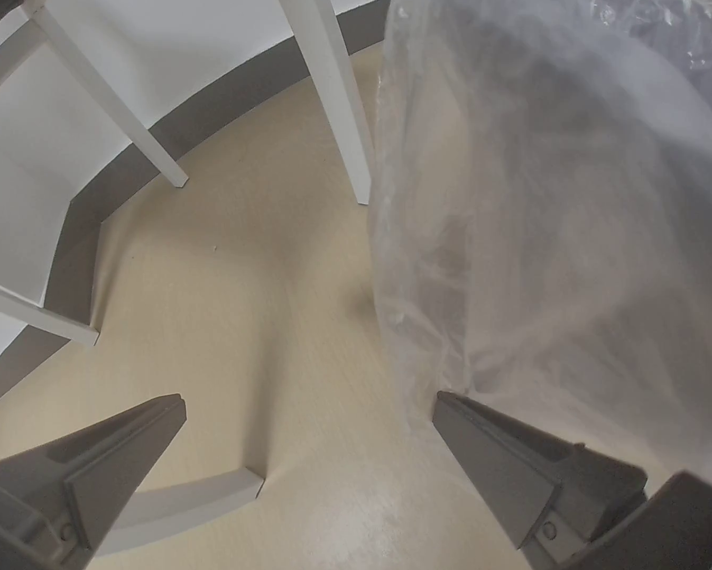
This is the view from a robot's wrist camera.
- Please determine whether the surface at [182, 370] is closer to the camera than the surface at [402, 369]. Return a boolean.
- False
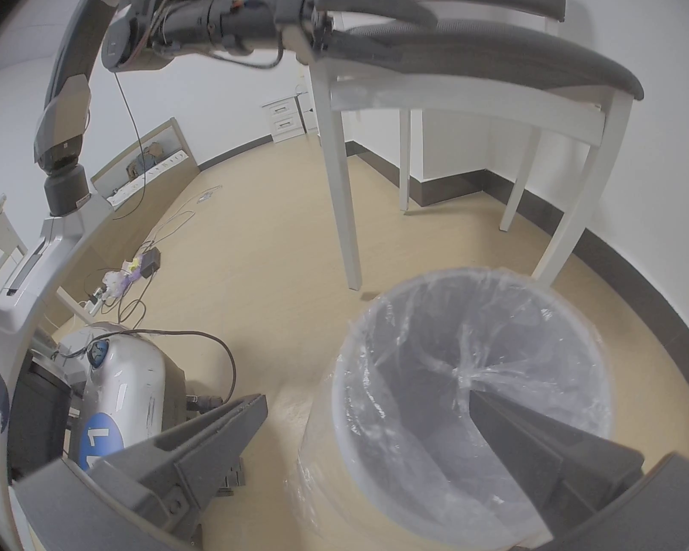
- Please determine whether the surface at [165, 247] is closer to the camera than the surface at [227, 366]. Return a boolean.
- False
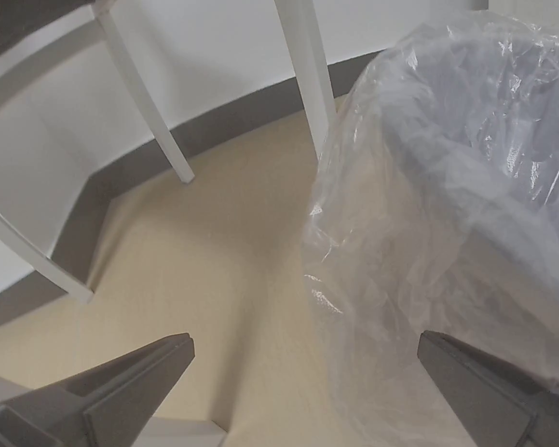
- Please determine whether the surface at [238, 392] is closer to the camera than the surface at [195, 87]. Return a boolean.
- True
